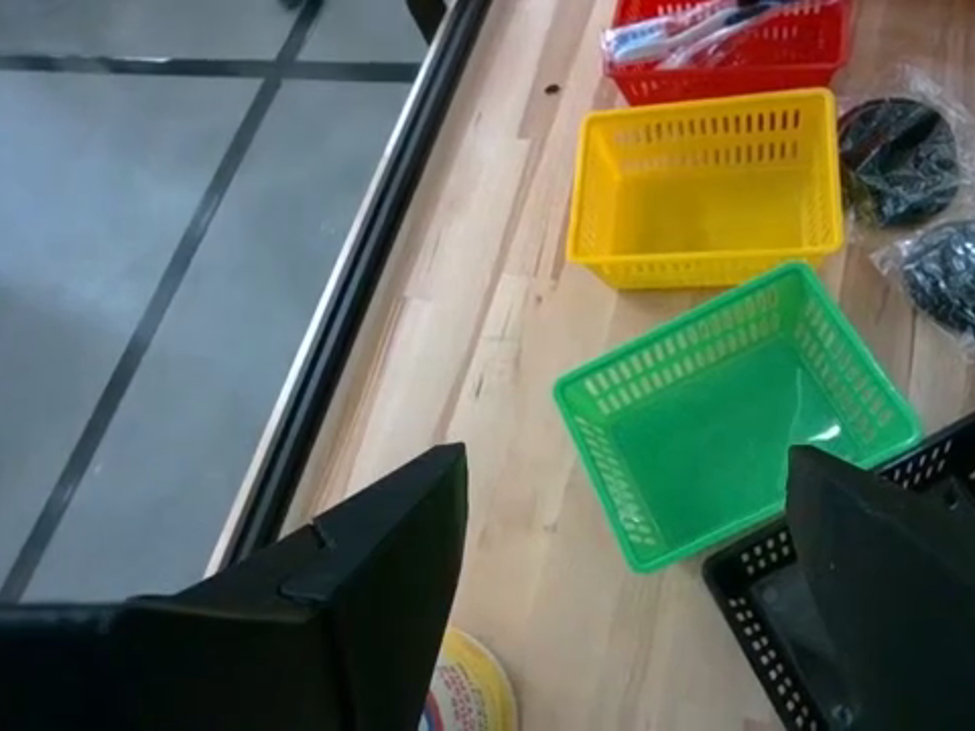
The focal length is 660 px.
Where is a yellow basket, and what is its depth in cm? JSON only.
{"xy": [707, 175], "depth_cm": 44.5}
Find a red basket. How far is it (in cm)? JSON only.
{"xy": [801, 33], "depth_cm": 45.9}
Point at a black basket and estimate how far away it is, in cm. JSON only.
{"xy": [973, 466], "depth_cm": 32.3}
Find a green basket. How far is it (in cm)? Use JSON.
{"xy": [752, 378], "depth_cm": 38.7}
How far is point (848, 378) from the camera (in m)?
0.342
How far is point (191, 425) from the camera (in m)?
1.559
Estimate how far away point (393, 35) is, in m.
1.906
